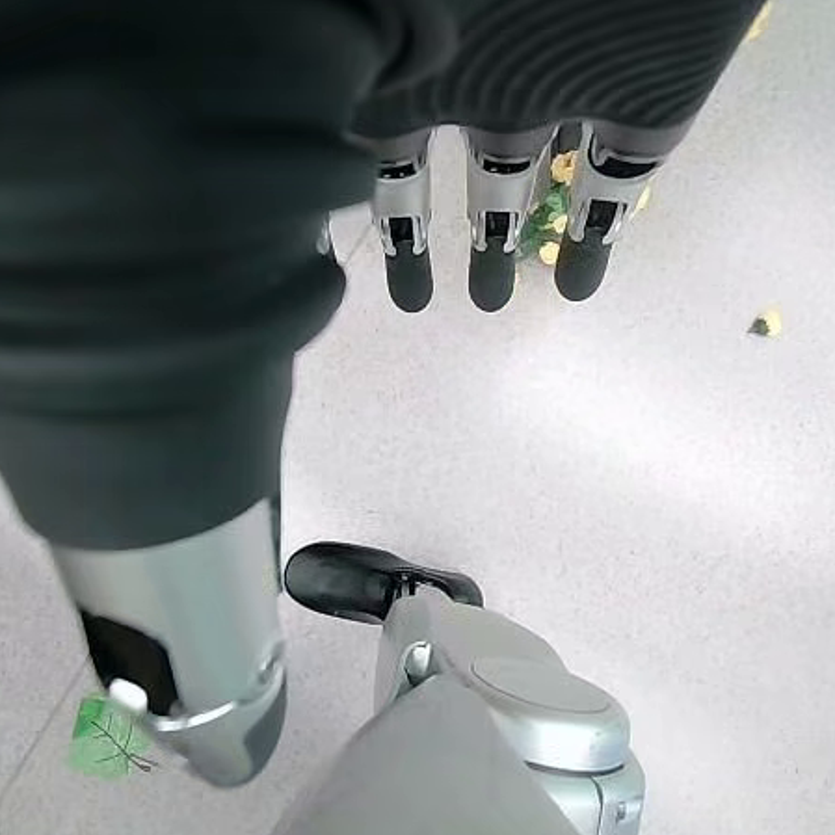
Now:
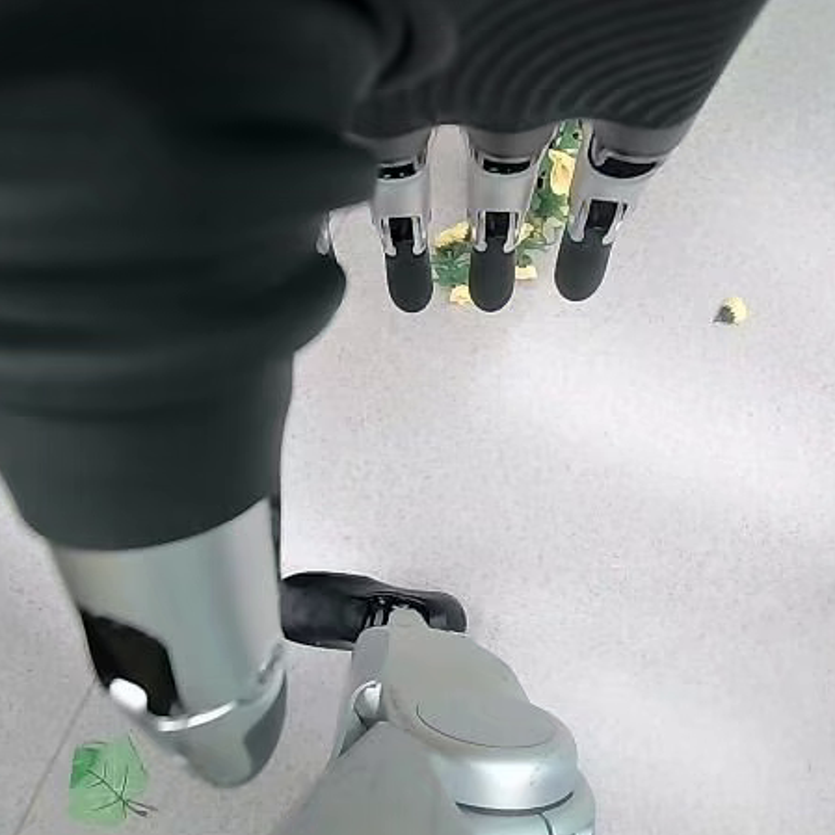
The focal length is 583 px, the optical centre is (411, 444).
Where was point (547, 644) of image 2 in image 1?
[558, 633]
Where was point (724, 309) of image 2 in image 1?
[759, 322]
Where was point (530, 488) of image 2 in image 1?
[556, 479]
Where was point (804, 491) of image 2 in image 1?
[817, 506]
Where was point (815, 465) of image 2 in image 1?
[830, 482]
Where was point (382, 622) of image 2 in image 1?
[409, 595]
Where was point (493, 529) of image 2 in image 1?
[516, 516]
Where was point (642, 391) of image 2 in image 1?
[672, 394]
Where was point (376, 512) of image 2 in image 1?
[401, 489]
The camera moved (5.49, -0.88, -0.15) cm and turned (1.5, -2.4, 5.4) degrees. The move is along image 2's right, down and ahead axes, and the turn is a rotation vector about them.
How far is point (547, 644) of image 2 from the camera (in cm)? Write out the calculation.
In image 1: (558, 633)
Lens distortion: small
With the camera's turn undone = (558, 633) rotated by (-1.5, 2.4, -5.4) degrees = (604, 636)
Shift in x = 604 − 547 = 57 px
Pixels from centre = 604 − 411 = 193 px
Depth = (focal length × move right − pixels from centre × move ahead) / shift = (583 × 5.49 − 193 × (-0.15)) / 57 = (3200.67 − (-28.95)) / 57 = 3229.62 / 57 = 56.7 cm
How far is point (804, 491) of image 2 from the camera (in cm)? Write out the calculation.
In image 1: (817, 506)
Lens distortion: small
With the camera's turn undone = (817, 506) rotated by (-1.5, 2.4, -5.4) degrees = (860, 483)
Shift in x = 860 − 804 = 56 px
Pixels from centre = 860 − 411 = 449 px
Depth = (focal length × move right − pixels from centre × move ahead) / shift = (583 × 5.49 − 449 × (-0.15)) / 56 = (3200.67 − (-67.35)) / 56 = 3268.02 / 56 = 58.4 cm
